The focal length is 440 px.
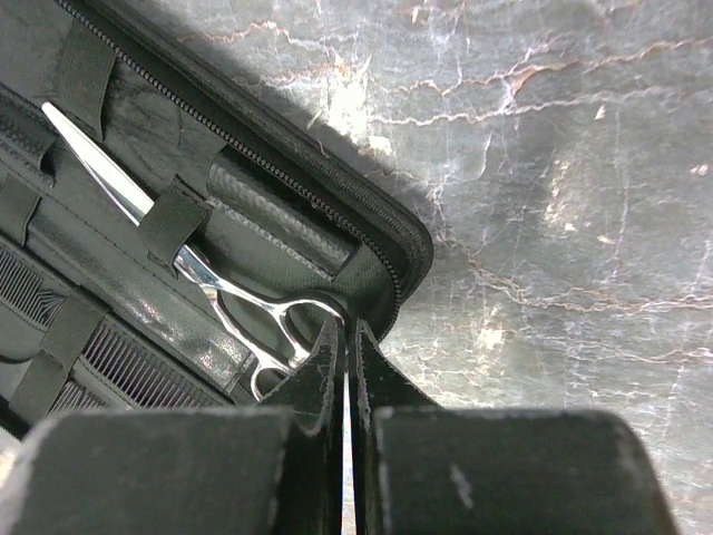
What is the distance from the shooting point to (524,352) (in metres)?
0.15

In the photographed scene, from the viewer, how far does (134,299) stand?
17.8 centimetres

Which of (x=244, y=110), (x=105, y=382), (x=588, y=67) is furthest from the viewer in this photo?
(x=105, y=382)

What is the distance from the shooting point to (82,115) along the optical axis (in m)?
0.16

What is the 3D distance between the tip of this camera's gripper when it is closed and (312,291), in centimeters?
1.9

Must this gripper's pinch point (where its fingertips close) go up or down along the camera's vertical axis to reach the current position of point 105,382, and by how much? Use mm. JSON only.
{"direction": "down", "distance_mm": 27}

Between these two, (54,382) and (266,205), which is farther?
(54,382)

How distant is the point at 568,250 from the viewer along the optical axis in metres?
0.14

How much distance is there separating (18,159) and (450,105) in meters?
0.17

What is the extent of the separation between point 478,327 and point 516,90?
7.8 cm

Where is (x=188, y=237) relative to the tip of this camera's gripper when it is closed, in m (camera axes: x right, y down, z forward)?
(-0.059, -0.032, 0.011)

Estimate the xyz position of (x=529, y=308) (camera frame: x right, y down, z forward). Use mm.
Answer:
(59, 13, 146)

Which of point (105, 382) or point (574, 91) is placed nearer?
point (574, 91)

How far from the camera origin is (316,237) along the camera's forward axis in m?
0.14

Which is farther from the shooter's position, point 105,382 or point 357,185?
point 105,382

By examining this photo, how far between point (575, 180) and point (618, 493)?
114 millimetres

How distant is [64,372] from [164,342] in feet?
0.16

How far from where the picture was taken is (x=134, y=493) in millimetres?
31

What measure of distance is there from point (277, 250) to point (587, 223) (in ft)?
0.33

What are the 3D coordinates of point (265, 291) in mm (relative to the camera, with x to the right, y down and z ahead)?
(-33, 8, 160)

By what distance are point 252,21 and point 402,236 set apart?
0.08 meters

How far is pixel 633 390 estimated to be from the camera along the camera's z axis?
0.15 metres

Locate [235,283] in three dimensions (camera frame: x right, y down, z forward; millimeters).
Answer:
(-44, 6, 160)

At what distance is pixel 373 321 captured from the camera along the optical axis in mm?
151

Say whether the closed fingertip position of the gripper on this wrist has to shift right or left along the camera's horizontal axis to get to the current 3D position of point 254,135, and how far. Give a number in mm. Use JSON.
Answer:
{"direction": "left", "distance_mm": 30}

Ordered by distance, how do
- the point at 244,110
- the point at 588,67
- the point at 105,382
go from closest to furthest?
the point at 588,67, the point at 244,110, the point at 105,382

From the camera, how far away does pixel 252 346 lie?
0.17m
